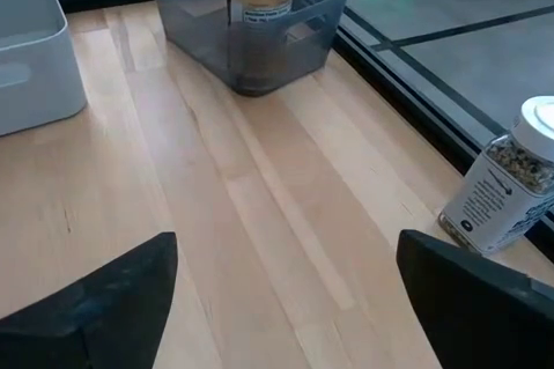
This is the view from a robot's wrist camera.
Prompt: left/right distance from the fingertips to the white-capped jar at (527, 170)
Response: Right by 14.7 cm.

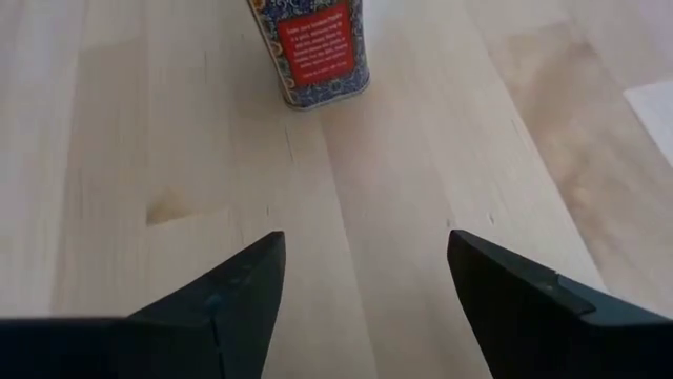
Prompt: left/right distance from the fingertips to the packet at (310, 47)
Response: Left by 2.2 cm.

